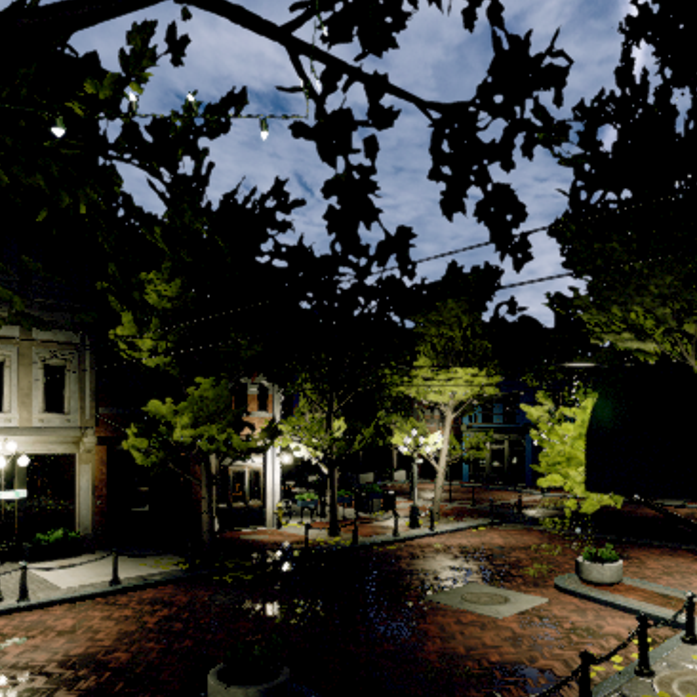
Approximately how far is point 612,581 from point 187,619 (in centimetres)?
954

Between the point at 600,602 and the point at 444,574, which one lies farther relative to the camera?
the point at 444,574

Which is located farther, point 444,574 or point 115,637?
point 444,574

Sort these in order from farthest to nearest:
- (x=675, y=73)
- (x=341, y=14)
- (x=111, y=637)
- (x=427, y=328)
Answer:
(x=427, y=328) > (x=111, y=637) > (x=675, y=73) > (x=341, y=14)

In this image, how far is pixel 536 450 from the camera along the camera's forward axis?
1608 inches

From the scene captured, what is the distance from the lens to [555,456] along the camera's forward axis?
27.2ft

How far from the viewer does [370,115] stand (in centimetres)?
324

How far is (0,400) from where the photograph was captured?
16288 millimetres

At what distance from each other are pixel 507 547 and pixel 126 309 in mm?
13599

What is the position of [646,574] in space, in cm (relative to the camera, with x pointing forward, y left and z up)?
(1557, -784, -603)

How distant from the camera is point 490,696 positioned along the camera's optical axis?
5.90m

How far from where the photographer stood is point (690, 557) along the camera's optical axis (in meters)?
17.8

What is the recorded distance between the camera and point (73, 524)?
673 inches

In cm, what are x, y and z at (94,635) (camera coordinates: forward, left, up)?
(1046, 469, -531)

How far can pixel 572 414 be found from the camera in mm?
9880

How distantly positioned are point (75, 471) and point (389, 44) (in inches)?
673

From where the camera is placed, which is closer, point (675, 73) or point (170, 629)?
point (675, 73)

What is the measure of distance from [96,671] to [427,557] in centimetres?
1091

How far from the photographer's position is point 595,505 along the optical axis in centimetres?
889

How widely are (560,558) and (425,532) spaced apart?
5.15m

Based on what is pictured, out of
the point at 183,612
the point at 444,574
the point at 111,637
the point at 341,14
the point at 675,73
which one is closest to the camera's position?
the point at 341,14

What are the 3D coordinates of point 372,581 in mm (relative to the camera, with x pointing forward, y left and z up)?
(14566, -587, -5895)

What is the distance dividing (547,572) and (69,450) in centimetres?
1376
